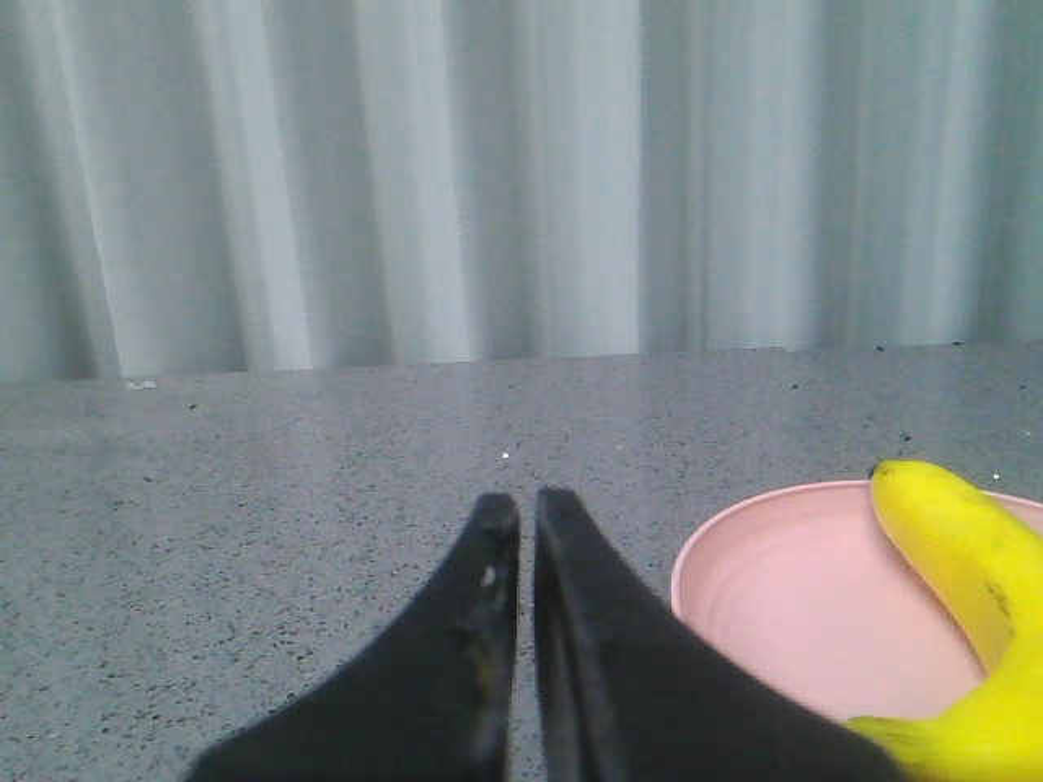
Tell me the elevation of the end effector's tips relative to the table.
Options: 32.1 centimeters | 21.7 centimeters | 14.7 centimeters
14.7 centimeters
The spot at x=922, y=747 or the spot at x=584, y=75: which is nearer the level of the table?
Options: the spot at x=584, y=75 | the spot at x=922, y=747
the spot at x=922, y=747
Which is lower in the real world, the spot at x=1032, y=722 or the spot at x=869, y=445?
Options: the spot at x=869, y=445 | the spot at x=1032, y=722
the spot at x=869, y=445
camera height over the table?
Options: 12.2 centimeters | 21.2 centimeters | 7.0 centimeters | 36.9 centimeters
21.2 centimeters
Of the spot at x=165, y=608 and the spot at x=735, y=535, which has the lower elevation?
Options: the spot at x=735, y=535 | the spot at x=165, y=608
the spot at x=165, y=608
